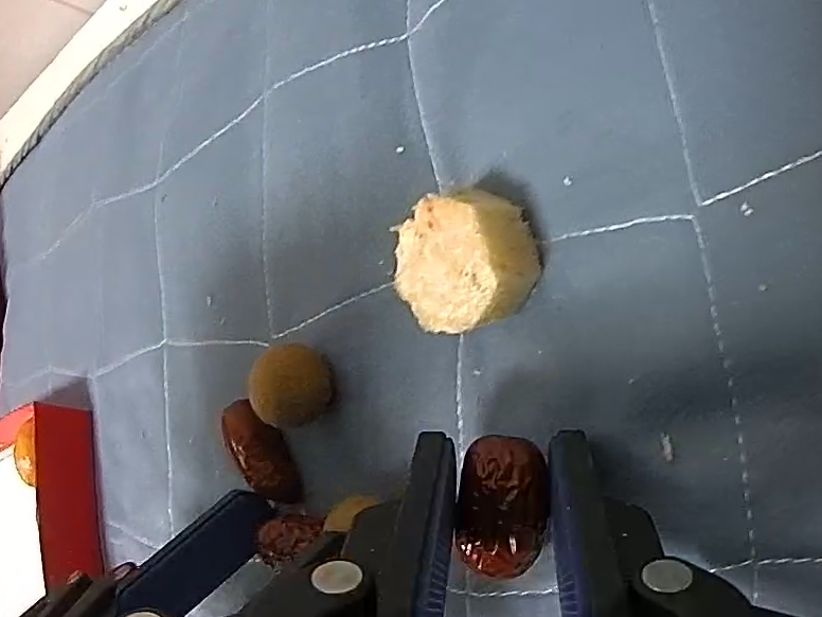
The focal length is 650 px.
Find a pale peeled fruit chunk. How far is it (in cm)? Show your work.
Location: (468, 268)
Edges: (395, 271), (536, 251)
Apparent span = √((536 - 395)² + (271 - 251)²) = 142 px
Actual span ≈ 3.0 cm
Distance = focal length × actual span / apparent span = 650 × 3.0 / 142 = 13.7 cm
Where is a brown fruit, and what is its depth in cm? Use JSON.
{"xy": [504, 474], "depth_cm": 11.7}
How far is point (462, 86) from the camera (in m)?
0.15
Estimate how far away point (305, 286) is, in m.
0.17
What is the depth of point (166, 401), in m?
0.21
